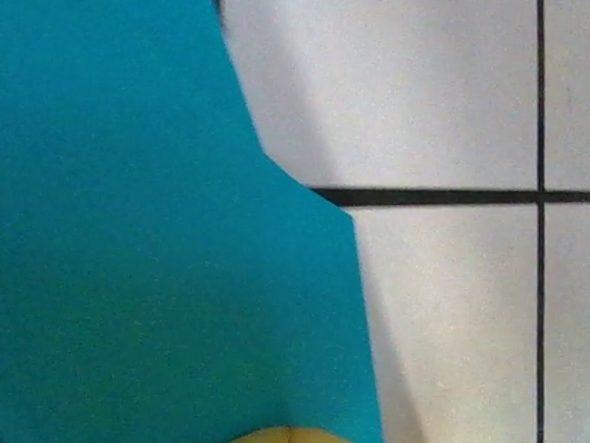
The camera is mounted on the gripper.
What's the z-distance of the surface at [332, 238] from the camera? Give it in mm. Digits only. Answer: 99
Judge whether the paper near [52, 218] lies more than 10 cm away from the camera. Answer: no
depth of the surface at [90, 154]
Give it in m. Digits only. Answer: 0.071
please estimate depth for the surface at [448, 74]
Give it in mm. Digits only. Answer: 125
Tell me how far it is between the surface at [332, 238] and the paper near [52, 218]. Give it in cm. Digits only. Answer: 4.8
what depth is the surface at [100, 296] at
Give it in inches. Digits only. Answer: 2.9
